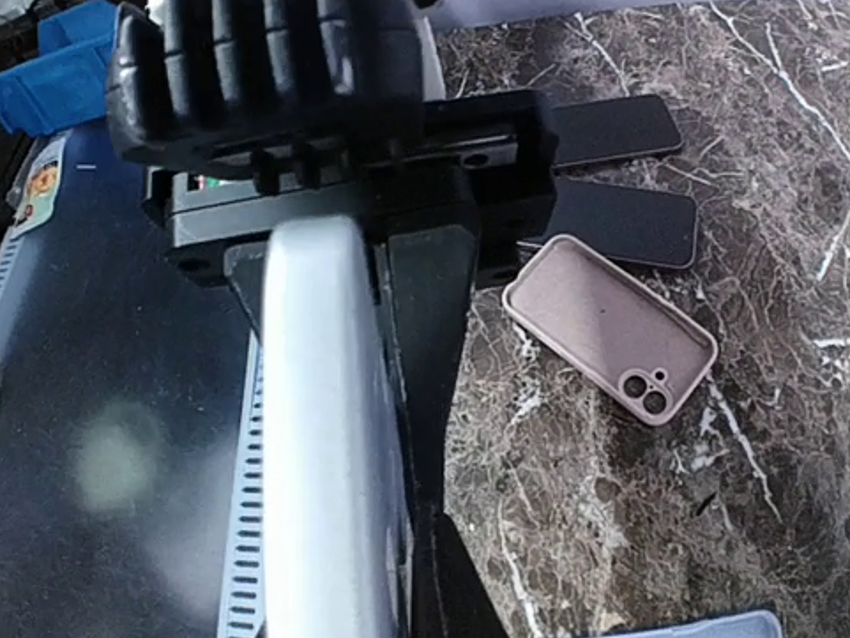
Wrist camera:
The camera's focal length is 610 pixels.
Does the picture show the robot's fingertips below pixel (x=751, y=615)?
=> no
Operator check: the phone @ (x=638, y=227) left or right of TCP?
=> right
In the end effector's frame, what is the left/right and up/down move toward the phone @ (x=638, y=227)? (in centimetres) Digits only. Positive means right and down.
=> [20.0, 9.8]
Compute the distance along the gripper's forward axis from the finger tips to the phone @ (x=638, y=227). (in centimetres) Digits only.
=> 33.7
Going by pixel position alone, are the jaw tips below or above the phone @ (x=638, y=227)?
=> below
